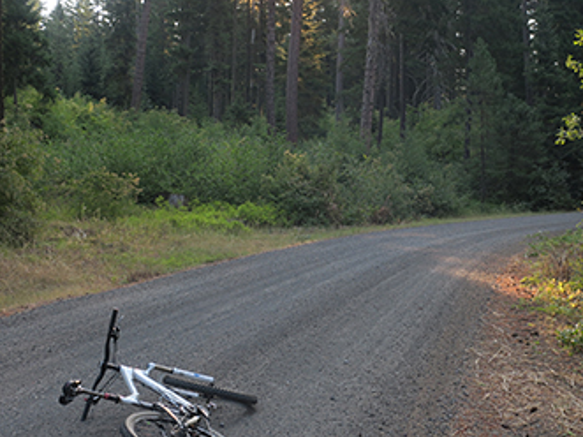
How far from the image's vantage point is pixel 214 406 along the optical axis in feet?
14.7

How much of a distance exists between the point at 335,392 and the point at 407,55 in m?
38.8

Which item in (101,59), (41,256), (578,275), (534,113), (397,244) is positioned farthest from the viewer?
(101,59)

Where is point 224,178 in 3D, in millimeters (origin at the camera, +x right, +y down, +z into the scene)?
(-2073, -1288, 18117)

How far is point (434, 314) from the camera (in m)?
7.09

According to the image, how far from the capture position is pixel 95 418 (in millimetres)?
4307

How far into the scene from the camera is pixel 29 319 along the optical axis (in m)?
6.92

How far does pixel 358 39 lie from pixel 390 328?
29.7 metres

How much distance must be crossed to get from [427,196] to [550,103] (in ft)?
45.0

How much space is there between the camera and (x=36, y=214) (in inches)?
476

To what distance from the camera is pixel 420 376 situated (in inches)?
202

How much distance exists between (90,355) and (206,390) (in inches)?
69.4

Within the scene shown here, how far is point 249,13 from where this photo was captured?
44.6m

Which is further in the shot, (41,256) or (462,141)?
(462,141)

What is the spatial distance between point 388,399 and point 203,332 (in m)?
2.48

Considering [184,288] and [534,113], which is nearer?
[184,288]

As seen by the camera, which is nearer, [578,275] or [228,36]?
[578,275]

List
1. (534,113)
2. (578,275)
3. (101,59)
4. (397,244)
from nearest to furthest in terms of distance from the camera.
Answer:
(578,275), (397,244), (534,113), (101,59)

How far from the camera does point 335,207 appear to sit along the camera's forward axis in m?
17.8

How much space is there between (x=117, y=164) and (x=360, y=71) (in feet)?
85.0

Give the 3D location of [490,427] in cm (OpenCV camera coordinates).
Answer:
(156, 163, 421)

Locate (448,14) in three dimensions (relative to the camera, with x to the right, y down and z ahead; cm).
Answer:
(901, -1169, 3048)

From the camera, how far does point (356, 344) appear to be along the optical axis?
19.5ft
